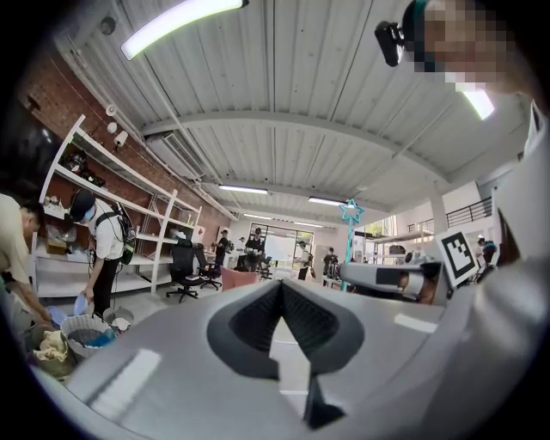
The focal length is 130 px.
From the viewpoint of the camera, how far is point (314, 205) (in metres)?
4.180

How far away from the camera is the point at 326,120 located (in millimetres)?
1337

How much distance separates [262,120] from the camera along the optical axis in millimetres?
1334

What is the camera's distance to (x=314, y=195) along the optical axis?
3176 millimetres

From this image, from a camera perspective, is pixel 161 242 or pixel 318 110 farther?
pixel 161 242

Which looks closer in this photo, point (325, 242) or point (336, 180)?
point (336, 180)

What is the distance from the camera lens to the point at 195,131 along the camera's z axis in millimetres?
1747

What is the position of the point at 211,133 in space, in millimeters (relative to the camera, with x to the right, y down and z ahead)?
(-1085, -1421, 1807)

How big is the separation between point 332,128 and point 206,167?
280.3cm

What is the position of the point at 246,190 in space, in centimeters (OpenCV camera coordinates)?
(-71.5, -66.1, 293.9)

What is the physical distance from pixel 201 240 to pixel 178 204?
1.216 m

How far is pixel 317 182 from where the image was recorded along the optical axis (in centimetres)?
283.6

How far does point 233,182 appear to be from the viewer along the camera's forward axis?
10.684ft

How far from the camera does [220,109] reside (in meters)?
1.367

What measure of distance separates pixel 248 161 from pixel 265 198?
183.4cm

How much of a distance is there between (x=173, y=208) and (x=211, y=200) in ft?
4.636

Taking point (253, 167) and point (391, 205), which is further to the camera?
point (391, 205)
